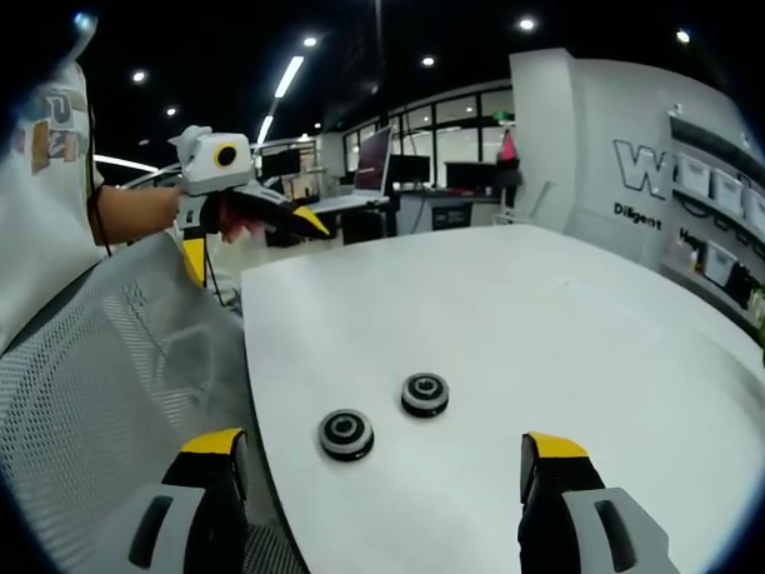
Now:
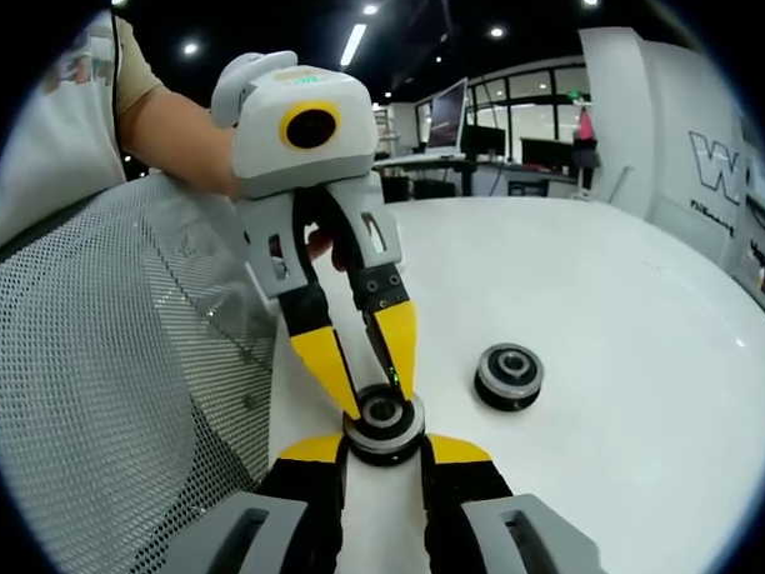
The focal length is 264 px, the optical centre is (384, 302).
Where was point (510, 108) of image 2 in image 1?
[436, 132]
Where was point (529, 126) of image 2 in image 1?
[454, 149]
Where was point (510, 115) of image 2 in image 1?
[435, 140]
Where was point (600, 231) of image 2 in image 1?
[514, 256]
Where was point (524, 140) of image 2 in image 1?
[448, 164]
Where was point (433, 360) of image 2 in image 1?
[369, 389]
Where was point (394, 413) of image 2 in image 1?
[351, 426]
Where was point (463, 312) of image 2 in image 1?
[388, 350]
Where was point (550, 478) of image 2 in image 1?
[464, 457]
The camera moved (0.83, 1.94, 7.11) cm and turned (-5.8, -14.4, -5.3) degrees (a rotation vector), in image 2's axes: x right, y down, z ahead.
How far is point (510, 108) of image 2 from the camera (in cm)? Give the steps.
Same point in image 1: (436, 132)
Lens distortion: too large to triangulate
Depth by eye ~ 256.3 cm
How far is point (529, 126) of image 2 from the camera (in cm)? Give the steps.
Same point in image 1: (454, 149)
Lens distortion: too large to triangulate
Depth by eye ~ 243.9 cm
